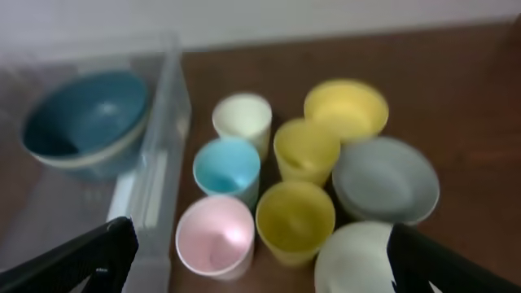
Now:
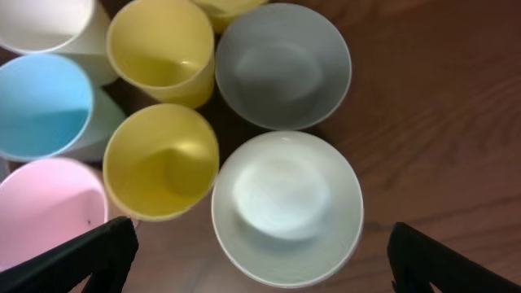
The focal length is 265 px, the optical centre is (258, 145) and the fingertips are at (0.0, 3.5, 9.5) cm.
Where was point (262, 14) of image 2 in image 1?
[373, 146]
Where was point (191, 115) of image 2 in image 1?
[322, 191]
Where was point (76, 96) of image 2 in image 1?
[250, 166]
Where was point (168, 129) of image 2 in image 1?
[308, 195]
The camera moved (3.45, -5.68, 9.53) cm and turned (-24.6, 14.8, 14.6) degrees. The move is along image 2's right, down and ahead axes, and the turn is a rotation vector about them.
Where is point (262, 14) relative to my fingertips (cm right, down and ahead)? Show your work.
Match in image 1: (373, 146)
Lens distortion: small
Without the rotation = (373, 146) rotated by (24.6, -14.8, -14.6) degrees = (288, 7)
Shift in x = 288 - 262 = 26 px
Pixels from centre = 288 - 258 = 30 px
Depth = (focal length * move right - pixels from centre * move ahead) / shift = (265 * 3.45 - 30 * 9.53) / 26 = (914.25 - 285.9) / 26 = 628.35 / 26 = 24.2 cm
Right of the camera = (x - centre x) * depth / focal length = (262 - 258) * 24.2 / 265 = 0.4 cm
Down from the camera = (y - centre y) * depth / focal length = (14 - 145) * 24.2 / 265 = -12.0 cm
From the fingertips = (right, down, depth) - fingertips = (0.4, -12.0, 24.2) - (0.0, 3.5, 9.5) = (0.4, -15.5, 14.7) cm
Is that point where the fingertips would close? no
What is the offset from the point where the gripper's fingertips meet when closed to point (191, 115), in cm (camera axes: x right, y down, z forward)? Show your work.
Match in image 1: (322, 191)
Lens distortion: small
Without the rotation = (322, 191) rotated by (24.6, -14.8, -14.6) degrees = (248, 67)
Shift in x = 248 - 191 = 57 px
Pixels from centre = 248 - 258 = -10 px
Depth = (focal length * move right - pixels from centre * move ahead) / shift = (265 * 3.45 - (-10) * 9.53) / 57 = (914.25 - (-95.3)) / 57 = 1009.55 / 57 = 17.7 cm
Right of the camera = (x - centre x) * depth / focal length = (191 - 258) * 17.7 / 265 = -4.5 cm
Down from the camera = (y - centre y) * depth / focal length = (115 - 145) * 17.7 / 265 = -2.0 cm
From the fingertips = (right, down, depth) - fingertips = (-4.5, -2.0, 17.7) - (0.0, 3.5, 9.5) = (-4.5, -5.5, 8.2) cm
Is that point where the fingertips would close? no
